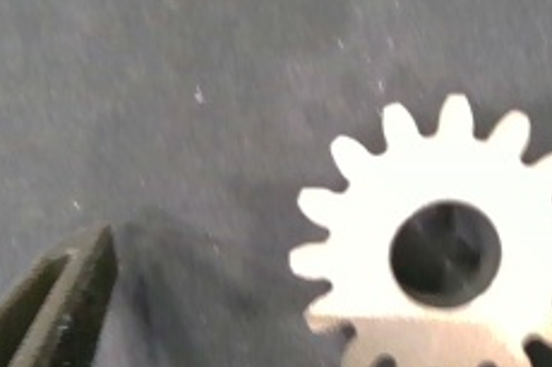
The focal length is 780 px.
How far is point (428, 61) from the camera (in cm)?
12.7
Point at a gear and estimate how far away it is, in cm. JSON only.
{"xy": [469, 334], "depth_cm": 10.7}
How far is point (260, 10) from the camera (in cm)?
12.8
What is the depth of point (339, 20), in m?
0.127
